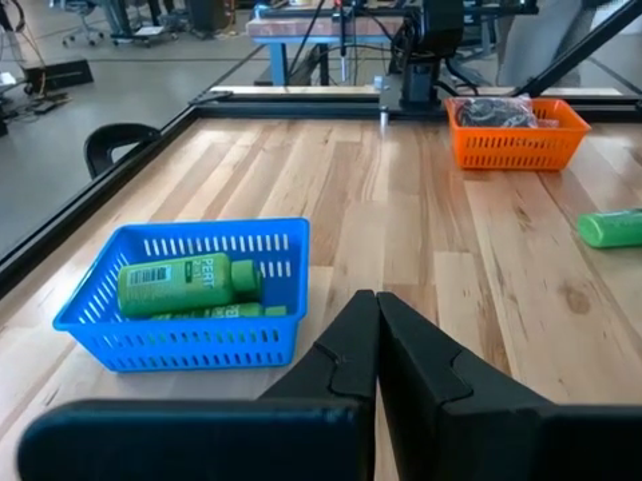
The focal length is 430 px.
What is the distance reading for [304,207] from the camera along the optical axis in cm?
48.3

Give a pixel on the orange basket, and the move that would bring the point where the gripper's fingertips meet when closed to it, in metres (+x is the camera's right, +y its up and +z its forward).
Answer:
(515, 132), offset (0.210, 0.144, 0.380)

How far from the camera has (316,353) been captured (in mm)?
72

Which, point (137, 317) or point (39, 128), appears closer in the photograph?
point (137, 317)

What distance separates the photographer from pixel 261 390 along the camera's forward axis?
0.287 meters

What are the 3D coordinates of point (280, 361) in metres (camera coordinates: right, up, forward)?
(-0.028, -0.082, 0.295)

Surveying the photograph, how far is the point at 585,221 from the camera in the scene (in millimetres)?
396

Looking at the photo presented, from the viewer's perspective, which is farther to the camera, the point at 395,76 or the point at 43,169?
the point at 43,169

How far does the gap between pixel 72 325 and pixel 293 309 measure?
0.151 meters

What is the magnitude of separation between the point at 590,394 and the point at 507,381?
261 millimetres

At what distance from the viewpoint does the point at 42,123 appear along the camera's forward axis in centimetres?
344.3

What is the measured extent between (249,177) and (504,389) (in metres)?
0.520

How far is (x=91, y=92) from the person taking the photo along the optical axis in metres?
4.054

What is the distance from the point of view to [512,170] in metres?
0.529

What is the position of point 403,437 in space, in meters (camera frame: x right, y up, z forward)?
(0.015, -0.036, 0.077)

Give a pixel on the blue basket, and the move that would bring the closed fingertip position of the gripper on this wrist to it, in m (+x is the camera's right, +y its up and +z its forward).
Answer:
[189,294], offset (-0.108, -0.019, 0.201)

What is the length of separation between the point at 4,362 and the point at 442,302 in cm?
33.1

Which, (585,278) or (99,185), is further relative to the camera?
(99,185)

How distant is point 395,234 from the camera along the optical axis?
430 millimetres
